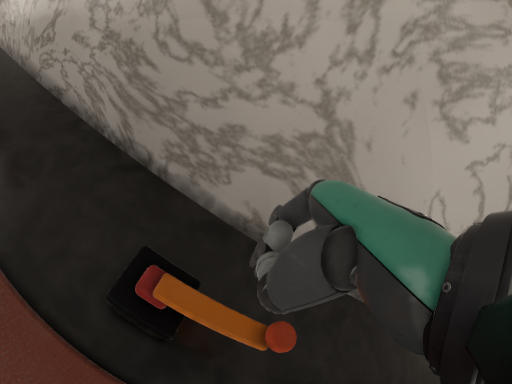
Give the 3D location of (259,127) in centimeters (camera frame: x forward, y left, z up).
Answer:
(35.8, -0.6, 10.5)

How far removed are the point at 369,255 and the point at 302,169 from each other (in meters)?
0.312

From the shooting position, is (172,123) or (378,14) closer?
(378,14)

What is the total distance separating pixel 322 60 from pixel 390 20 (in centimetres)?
12.0

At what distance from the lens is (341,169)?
0.356 metres

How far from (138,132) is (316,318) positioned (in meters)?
0.527

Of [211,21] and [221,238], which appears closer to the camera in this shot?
[211,21]

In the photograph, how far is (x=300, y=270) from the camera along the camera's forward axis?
0.098 metres

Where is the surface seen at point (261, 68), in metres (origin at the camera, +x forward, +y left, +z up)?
(0.300, -0.008, 0.183)

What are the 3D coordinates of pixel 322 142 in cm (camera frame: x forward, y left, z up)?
(34.1, -10.5, 7.8)

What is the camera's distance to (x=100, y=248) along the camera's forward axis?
0.265 meters

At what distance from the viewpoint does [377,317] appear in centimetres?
6.6

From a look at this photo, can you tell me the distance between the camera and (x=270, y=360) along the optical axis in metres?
0.279

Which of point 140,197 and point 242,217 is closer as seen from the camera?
point 140,197

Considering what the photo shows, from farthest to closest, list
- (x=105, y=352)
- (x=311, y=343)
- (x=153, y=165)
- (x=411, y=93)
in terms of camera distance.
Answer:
1. (x=153, y=165)
2. (x=311, y=343)
3. (x=411, y=93)
4. (x=105, y=352)

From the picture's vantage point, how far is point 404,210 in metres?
0.083

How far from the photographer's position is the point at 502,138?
0.212m

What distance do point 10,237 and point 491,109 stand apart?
0.759 m

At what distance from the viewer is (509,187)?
243 millimetres

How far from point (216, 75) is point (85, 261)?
0.342 meters

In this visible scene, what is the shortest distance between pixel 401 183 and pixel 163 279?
38.3 centimetres

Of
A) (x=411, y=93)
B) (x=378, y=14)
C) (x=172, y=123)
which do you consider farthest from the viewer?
(x=172, y=123)

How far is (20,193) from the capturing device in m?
0.222
